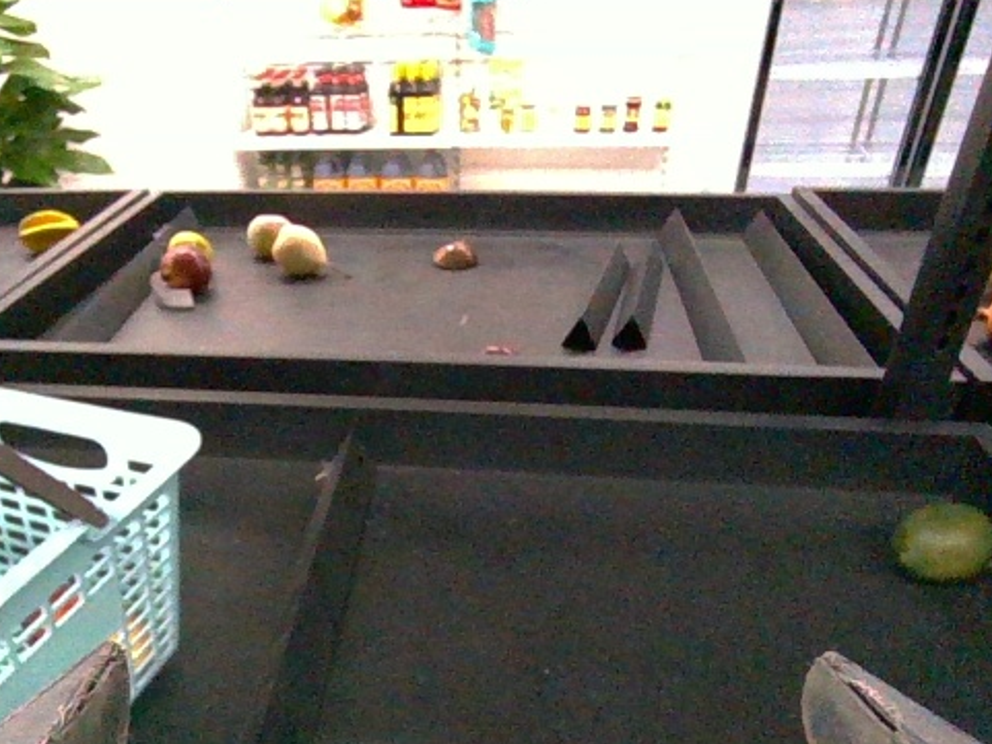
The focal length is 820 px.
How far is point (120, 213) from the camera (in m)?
1.469
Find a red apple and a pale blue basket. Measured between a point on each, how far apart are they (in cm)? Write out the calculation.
Red apple: pixel (184, 268), depth ≈ 129.5 cm
Pale blue basket: pixel (34, 588), depth ≈ 42.0 cm
Offset across the image ≈ 43.2 cm
Depth offset = 129.5 − 42.0 = 87.5 cm
Straight-line distance = √(offset across the image² + depth offset²) = √(43.2² + 87.5²) = 97.6 cm
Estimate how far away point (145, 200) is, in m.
1.539
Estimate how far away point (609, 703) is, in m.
0.609
